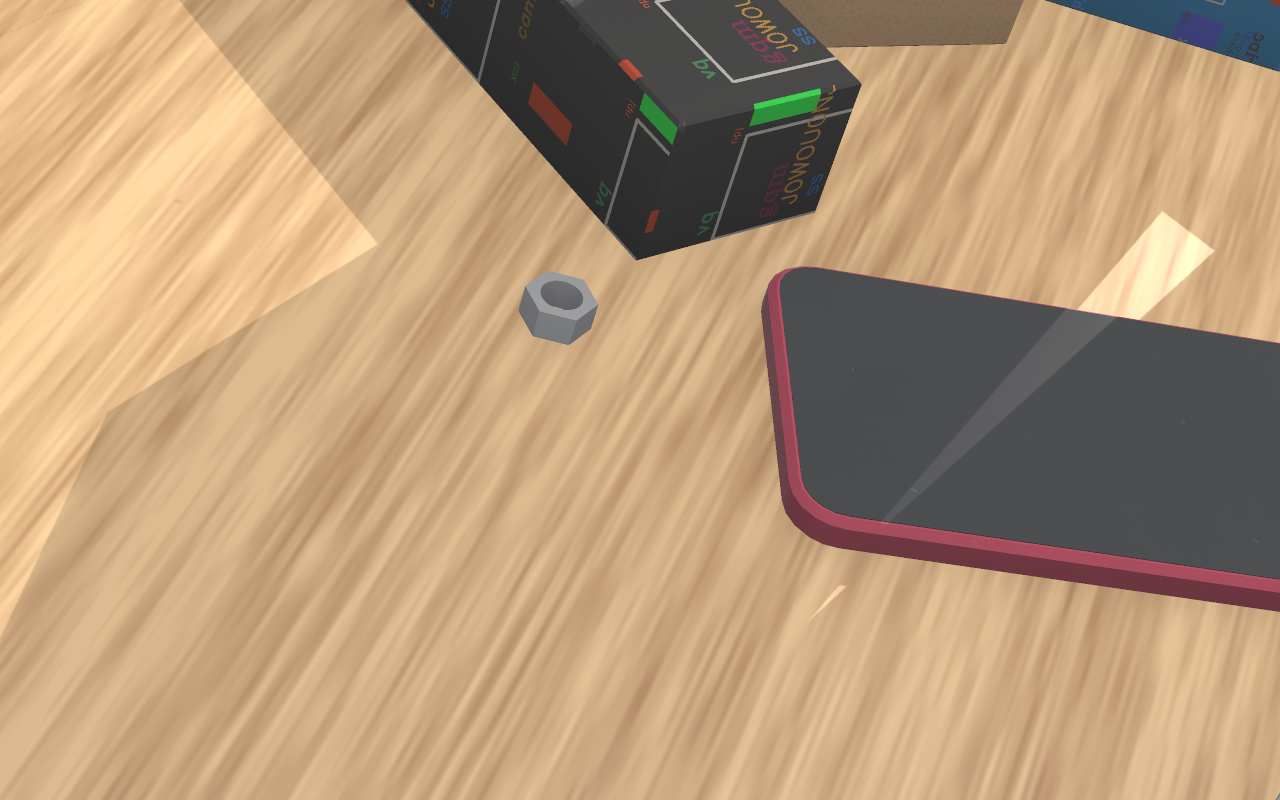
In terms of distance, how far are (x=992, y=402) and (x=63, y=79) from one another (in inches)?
7.84

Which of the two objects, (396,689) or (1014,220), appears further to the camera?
(1014,220)

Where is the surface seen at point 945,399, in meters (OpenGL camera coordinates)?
(0.060, 0.000, -0.557)

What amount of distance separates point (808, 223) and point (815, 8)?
0.213 ft

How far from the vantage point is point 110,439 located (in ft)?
1.658

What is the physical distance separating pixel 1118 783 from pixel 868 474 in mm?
75

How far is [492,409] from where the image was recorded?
535mm

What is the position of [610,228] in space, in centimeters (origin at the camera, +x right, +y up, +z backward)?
(-0.6, 3.5, -58.2)

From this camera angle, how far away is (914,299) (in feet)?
1.896

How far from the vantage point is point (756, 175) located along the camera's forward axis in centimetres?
58.2

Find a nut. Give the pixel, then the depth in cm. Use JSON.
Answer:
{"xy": [563, 298], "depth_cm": 56.0}

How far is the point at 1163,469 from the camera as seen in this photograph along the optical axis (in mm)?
558

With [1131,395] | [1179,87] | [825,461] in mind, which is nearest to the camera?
[825,461]

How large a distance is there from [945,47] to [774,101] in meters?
0.109

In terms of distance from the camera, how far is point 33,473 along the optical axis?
0.495m

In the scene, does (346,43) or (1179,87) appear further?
(1179,87)

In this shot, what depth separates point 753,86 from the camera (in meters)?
0.570

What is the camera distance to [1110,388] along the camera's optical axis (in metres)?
0.572
